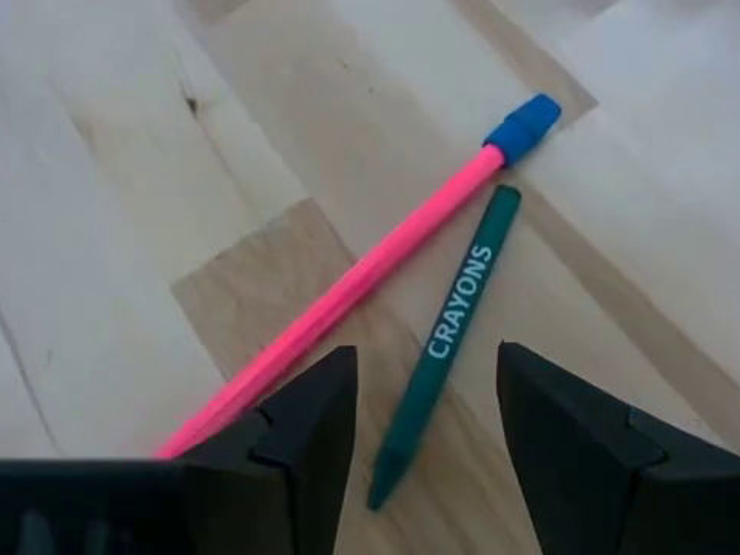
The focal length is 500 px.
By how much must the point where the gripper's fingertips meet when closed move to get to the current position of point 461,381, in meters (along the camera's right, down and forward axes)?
(0.010, 0.006, 0.015)

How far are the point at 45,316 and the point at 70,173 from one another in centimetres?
4.5

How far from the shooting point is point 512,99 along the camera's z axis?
0.151 m

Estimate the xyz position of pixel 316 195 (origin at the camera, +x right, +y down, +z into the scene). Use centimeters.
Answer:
(-1.5, -2.4, 14.4)

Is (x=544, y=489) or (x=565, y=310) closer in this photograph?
(x=544, y=489)

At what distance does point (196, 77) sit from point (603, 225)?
0.132 meters

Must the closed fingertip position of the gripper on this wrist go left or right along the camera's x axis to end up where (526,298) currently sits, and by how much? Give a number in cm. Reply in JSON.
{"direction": "right", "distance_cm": 2.8}

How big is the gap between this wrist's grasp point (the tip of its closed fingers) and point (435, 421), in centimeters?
2.0

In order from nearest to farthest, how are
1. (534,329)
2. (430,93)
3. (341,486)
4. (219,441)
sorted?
(219,441)
(341,486)
(534,329)
(430,93)

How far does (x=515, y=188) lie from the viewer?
0.134m

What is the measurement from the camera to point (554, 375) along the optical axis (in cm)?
8.7

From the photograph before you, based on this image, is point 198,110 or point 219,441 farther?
point 198,110

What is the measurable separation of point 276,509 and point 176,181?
0.120 m

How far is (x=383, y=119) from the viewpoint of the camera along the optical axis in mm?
151

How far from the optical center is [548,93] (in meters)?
0.151

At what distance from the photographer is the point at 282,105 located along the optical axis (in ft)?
0.510

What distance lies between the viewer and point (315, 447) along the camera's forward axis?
6.8 cm

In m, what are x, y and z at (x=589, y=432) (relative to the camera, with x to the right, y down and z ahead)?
(0.030, 0.021, 0.066)

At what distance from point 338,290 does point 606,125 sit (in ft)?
0.308

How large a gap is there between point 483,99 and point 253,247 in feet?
0.269

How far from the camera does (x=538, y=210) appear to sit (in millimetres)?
138

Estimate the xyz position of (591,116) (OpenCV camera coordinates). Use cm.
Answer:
(6.6, -4.8, 14.7)

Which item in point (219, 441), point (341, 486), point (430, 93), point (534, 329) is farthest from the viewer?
point (430, 93)

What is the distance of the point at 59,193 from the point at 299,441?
0.421 feet

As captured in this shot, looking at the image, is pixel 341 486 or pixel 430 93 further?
pixel 430 93

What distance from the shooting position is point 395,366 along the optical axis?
0.126 m

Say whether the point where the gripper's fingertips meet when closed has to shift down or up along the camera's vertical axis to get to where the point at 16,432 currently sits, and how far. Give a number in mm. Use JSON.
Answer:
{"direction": "down", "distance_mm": 19}
